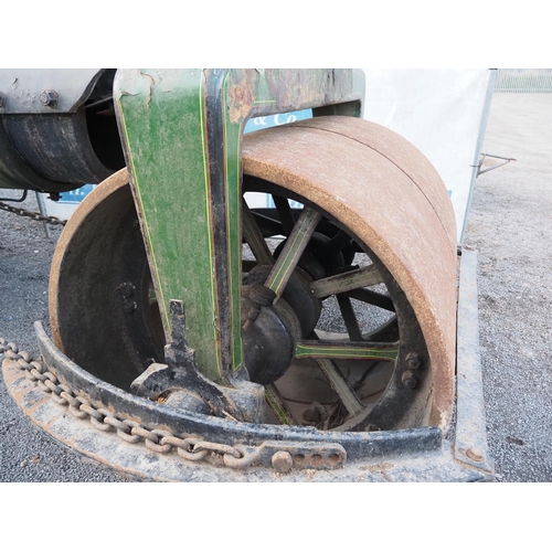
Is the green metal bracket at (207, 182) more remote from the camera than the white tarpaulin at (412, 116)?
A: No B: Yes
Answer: A
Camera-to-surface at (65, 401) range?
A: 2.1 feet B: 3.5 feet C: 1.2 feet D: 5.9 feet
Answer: D
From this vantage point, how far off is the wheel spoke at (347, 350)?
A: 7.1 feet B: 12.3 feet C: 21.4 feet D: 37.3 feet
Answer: A
